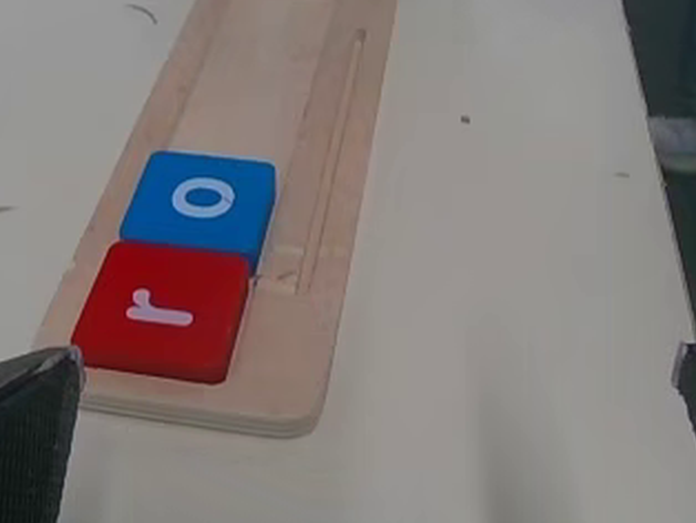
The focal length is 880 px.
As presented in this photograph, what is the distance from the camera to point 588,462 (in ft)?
0.586

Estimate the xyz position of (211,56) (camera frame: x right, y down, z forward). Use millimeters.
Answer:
(-42, -62, 268)

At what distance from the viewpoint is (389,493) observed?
17.1 centimetres

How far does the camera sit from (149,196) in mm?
209

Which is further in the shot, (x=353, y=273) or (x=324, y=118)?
(x=324, y=118)

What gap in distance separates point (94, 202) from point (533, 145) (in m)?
0.120

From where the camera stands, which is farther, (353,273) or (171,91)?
(171,91)

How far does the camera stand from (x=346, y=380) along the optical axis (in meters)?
0.189

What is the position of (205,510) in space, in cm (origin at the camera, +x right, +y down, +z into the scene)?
(-2.7, 4.8, 16.6)

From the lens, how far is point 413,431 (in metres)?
0.181

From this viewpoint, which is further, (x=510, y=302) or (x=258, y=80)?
(x=258, y=80)

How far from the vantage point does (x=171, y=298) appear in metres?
0.187

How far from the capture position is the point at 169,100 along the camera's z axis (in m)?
0.251

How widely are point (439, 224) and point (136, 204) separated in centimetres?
7.5

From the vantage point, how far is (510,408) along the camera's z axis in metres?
0.186

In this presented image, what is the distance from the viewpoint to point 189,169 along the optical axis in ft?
0.711

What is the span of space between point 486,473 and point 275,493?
4.2cm

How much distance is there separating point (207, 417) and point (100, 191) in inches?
3.02

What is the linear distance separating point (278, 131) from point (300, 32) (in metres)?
0.051

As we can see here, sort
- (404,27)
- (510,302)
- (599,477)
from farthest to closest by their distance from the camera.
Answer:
(404,27), (510,302), (599,477)

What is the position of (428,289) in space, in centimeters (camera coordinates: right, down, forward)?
(1.9, 0.7, 20.9)

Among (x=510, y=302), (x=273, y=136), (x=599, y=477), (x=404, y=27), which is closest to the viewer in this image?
(x=599, y=477)
